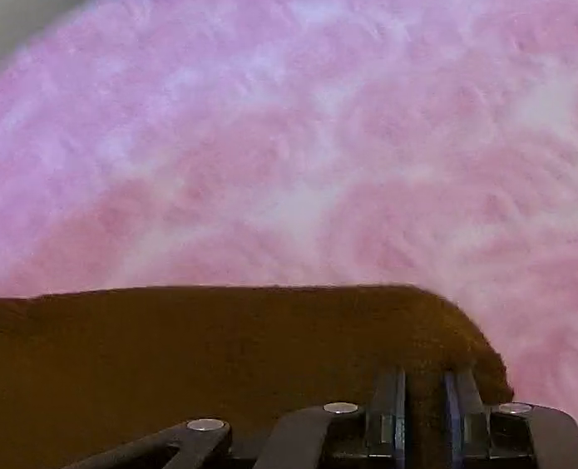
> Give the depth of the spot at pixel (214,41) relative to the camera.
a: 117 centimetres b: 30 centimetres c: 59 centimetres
c
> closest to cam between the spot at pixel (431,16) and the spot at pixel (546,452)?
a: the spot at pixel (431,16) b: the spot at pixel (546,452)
b
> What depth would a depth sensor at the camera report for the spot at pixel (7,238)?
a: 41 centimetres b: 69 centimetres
a
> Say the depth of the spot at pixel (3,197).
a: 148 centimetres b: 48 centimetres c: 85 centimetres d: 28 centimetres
b
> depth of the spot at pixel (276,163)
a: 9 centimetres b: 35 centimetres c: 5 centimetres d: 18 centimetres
b
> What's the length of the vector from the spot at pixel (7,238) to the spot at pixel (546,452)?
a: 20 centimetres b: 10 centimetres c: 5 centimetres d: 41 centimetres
d
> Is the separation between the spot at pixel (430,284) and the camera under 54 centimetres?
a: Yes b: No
a
